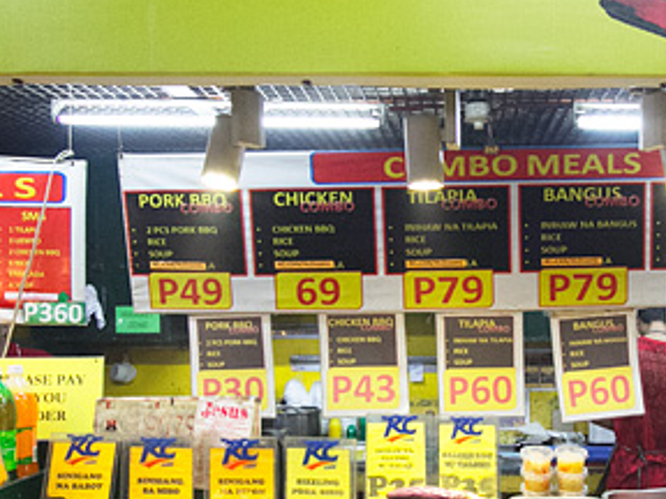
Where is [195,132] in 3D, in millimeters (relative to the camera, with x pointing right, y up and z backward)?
(-1206, 1063, -7714)

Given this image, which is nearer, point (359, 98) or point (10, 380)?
point (10, 380)

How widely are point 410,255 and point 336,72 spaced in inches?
93.0

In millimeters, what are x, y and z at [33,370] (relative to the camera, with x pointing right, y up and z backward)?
(-1560, -653, -4622)

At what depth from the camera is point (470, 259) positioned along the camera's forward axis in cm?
451

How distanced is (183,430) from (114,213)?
497 cm

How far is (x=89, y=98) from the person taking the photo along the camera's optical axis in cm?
575

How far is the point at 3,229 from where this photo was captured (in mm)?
5776

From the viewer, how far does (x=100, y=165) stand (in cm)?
859

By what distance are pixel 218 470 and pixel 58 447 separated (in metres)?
0.64

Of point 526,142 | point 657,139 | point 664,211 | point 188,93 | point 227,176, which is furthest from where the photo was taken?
point 526,142

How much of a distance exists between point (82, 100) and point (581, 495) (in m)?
4.10

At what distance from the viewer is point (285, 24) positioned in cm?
235

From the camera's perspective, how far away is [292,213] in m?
4.72

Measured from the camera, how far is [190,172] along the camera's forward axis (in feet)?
15.8

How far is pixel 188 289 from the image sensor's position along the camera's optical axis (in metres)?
4.88

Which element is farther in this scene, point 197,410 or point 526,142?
point 526,142

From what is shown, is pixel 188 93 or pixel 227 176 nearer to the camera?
pixel 227 176

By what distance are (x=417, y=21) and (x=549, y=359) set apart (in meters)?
6.20

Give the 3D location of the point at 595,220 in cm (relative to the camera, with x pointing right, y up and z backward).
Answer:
(148, 16, -438)

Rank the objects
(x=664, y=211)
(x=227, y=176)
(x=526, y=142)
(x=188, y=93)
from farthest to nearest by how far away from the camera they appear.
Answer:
1. (x=526, y=142)
2. (x=188, y=93)
3. (x=664, y=211)
4. (x=227, y=176)

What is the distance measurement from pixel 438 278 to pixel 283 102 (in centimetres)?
200

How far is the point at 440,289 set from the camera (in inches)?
179
